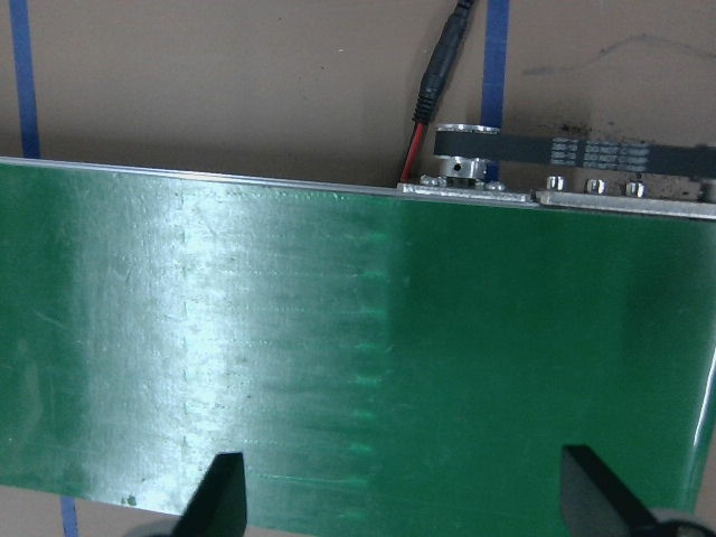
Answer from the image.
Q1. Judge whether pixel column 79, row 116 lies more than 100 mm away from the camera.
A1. yes

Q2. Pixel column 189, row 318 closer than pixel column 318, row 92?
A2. yes

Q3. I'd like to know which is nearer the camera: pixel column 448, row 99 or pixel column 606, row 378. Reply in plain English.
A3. Comparing how far pixel column 448, row 99 and pixel column 606, row 378 are from the camera, the nearer is pixel column 606, row 378.

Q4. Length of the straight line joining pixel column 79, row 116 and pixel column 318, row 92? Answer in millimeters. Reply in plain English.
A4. The straight-line distance between pixel column 79, row 116 and pixel column 318, row 92 is 127 mm.

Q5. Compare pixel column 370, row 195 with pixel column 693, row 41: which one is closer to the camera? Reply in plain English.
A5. For pixel column 370, row 195 versus pixel column 693, row 41, closer to the camera is pixel column 370, row 195.

